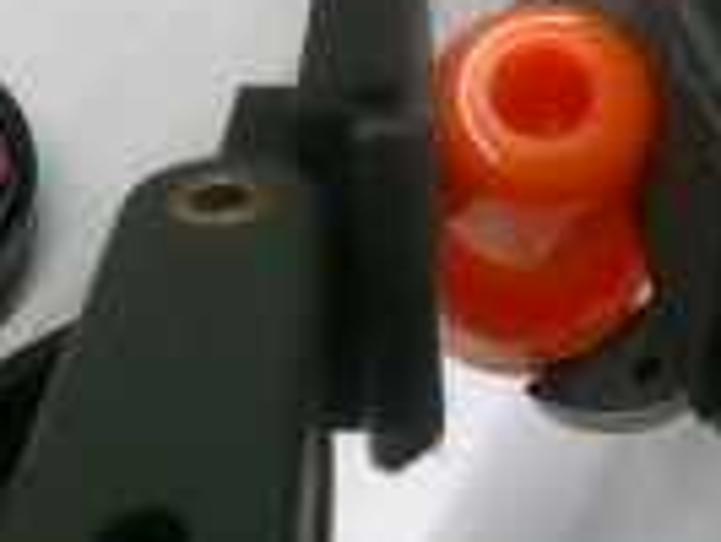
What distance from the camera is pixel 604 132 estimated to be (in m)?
0.097

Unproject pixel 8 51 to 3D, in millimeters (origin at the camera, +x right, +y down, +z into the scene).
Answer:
(-68, -43, 229)

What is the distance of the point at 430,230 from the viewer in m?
0.086

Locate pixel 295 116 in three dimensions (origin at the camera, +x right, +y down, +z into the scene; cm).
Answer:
(-0.5, -1.1, 8.5)

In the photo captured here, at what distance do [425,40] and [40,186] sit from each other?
0.135 meters

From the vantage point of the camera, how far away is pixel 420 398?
91 millimetres

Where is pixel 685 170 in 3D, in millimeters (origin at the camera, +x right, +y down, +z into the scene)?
(26, -8, 91)

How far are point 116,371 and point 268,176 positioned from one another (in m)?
0.021

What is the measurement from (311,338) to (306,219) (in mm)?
11

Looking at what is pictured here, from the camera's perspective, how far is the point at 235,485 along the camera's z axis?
5.8 centimetres

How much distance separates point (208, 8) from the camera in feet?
0.799

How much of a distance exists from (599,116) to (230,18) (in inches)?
6.18

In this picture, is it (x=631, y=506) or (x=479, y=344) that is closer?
(x=479, y=344)

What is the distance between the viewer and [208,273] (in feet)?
0.236

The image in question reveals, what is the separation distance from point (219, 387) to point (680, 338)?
1.74 inches

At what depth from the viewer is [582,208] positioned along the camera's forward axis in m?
0.099

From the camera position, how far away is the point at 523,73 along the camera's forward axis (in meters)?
0.100

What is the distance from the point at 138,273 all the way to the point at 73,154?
153 mm

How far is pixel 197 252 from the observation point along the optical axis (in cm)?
7.4
